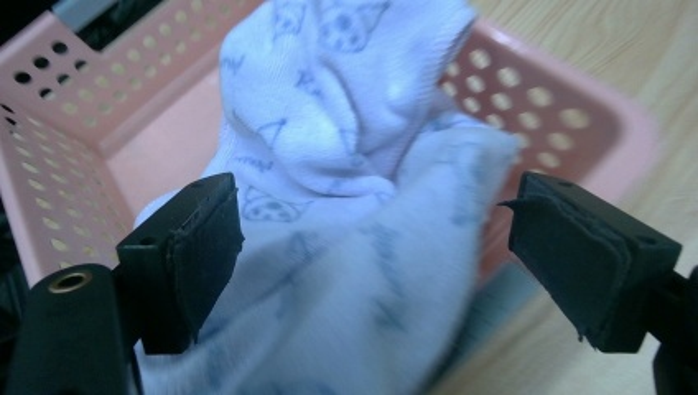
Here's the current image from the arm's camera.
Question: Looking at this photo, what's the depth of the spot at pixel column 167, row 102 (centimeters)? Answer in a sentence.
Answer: The distance between the camera and the spot at pixel column 167, row 102 comes out to 28.4 cm.

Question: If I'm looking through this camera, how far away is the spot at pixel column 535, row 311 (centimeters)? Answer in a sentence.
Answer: From the viewpoint of this photo, the spot at pixel column 535, row 311 is 17.1 cm away.

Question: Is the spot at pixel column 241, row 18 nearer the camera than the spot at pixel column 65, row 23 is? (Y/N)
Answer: N

